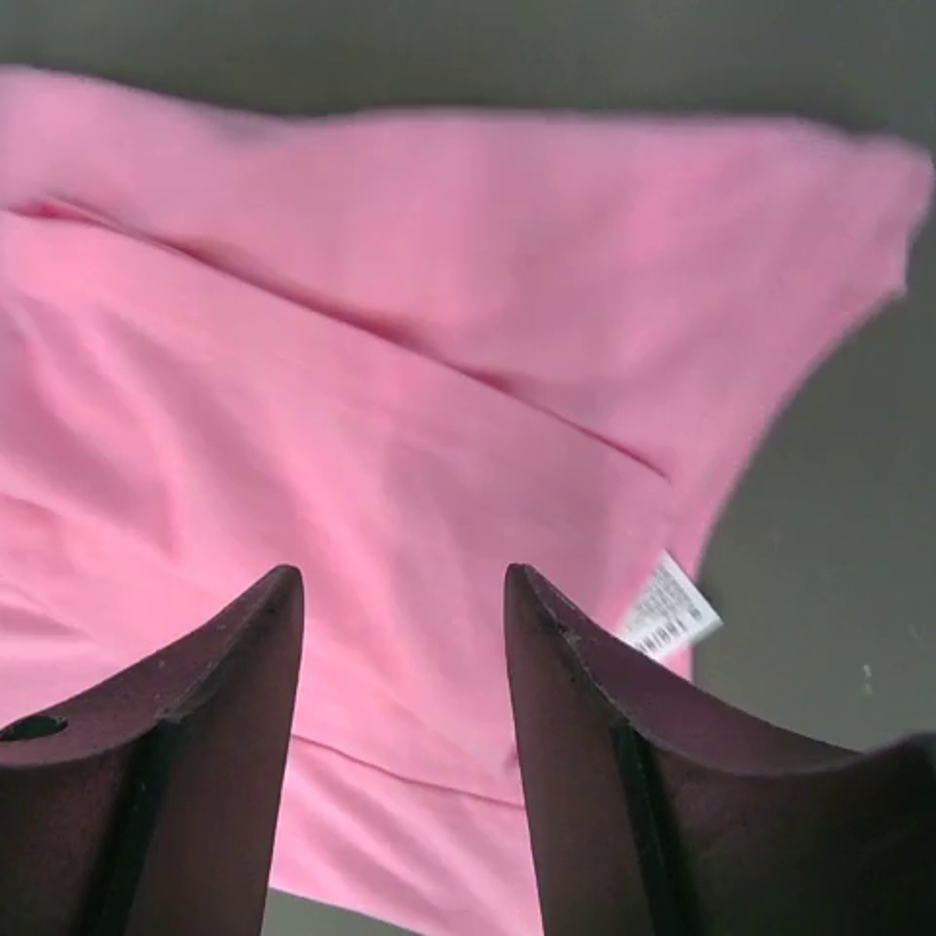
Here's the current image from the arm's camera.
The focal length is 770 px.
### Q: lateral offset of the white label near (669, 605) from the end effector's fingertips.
2.7 inches to the right

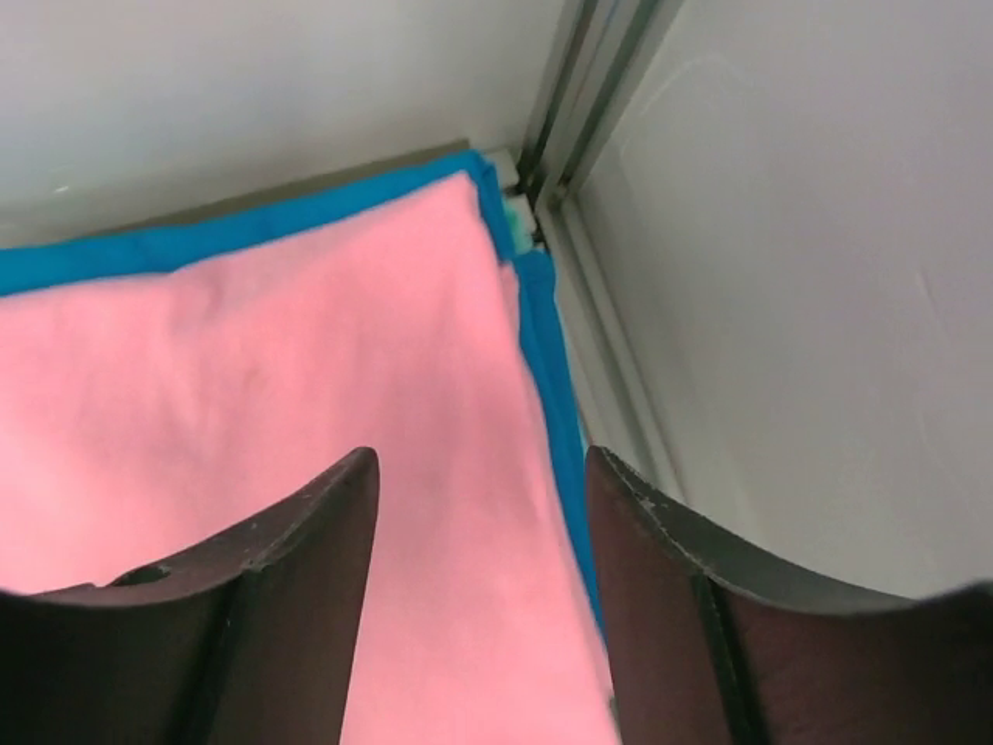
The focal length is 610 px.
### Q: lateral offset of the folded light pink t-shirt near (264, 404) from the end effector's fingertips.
3.2 inches to the left

